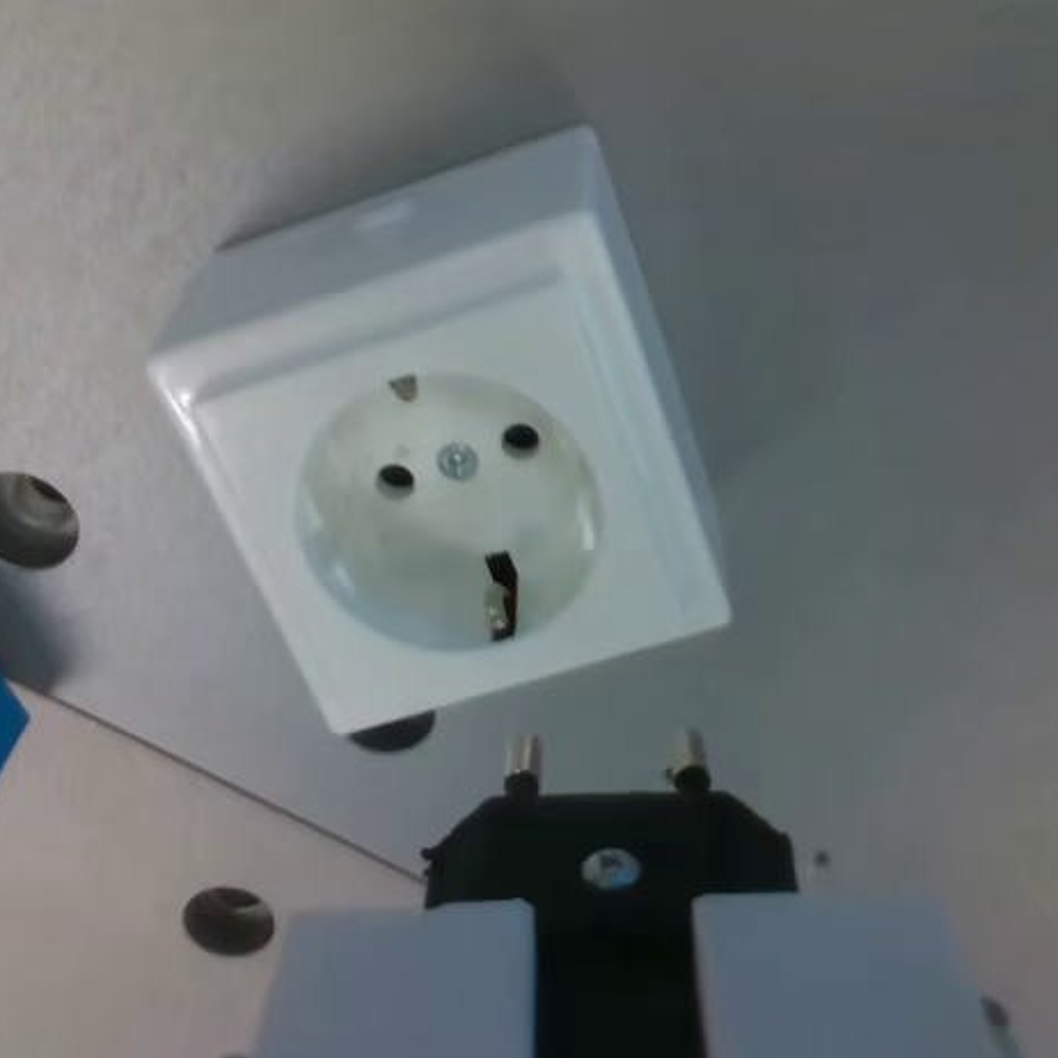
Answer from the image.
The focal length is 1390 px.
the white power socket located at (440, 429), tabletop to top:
5.0 cm
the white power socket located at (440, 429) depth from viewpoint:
19.3 cm
